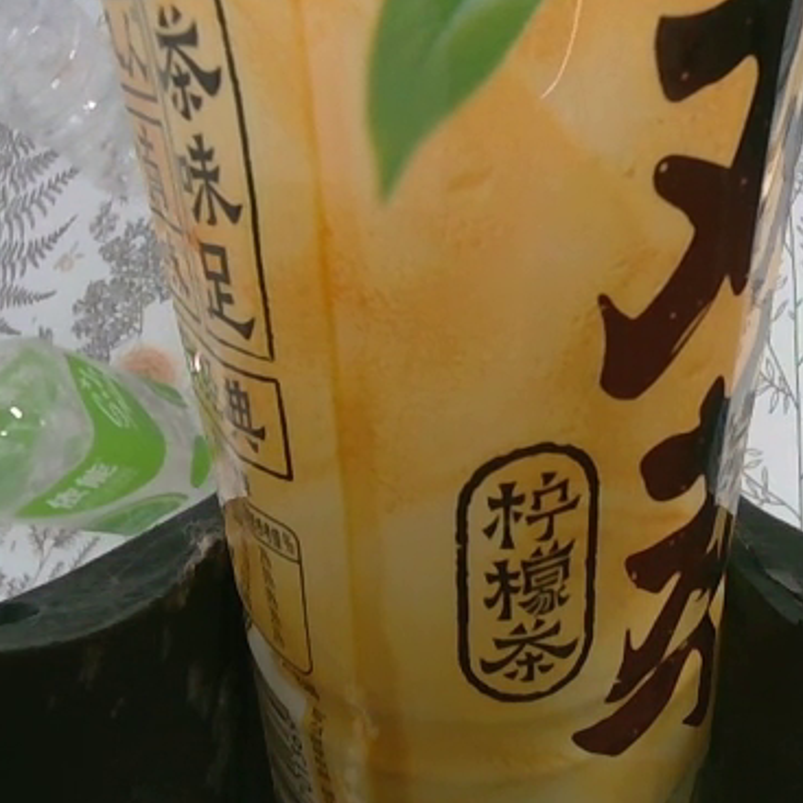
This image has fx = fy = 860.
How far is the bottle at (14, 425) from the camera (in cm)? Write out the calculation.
True size ≈ 6.3 cm
Edge pixels: (6, 521), (22, 340)
Apparent size = sqrt((22 - 6)^2 + (521 - 340)^2) = 182 px
Depth = focal length * true size / apparent size = 860 * 6.3 / 182 = 29.8 cm
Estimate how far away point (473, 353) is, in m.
0.07
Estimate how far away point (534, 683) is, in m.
0.08
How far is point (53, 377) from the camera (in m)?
0.29
